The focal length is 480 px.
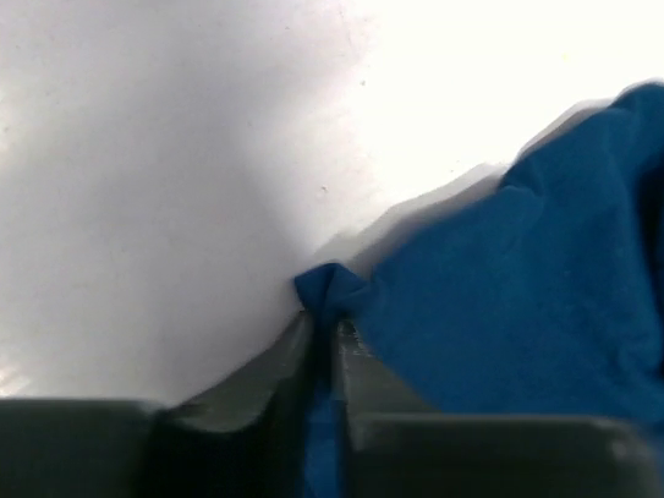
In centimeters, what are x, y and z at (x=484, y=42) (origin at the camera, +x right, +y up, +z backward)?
(4.9, 6.7, -15.5)

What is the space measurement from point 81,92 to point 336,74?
0.064 m

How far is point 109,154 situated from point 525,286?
0.493 feet

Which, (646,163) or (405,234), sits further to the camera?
(646,163)

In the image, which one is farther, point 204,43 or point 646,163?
point 646,163

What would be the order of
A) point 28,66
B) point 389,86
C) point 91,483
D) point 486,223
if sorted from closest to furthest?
1. point 91,483
2. point 28,66
3. point 389,86
4. point 486,223

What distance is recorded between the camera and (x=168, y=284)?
0.127 metres

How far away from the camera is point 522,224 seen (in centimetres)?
17.4

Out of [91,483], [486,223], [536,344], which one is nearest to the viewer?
[91,483]

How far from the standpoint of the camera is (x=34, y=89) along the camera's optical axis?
102mm

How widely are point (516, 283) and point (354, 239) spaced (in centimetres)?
7.2

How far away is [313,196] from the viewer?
14.1cm

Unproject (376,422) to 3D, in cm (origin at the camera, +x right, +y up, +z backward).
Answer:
(0.3, -1.2, -3.3)

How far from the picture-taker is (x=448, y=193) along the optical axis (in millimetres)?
166

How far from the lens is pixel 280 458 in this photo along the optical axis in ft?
0.234

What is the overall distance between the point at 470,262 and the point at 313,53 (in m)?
0.087

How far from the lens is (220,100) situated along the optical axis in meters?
0.120

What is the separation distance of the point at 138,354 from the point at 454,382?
11.1cm

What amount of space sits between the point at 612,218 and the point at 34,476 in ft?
0.678

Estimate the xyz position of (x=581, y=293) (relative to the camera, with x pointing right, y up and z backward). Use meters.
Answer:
(0.104, -0.018, -0.195)

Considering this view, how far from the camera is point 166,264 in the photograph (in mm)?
126

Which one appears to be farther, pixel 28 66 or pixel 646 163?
pixel 646 163

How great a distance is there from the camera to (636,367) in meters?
0.202
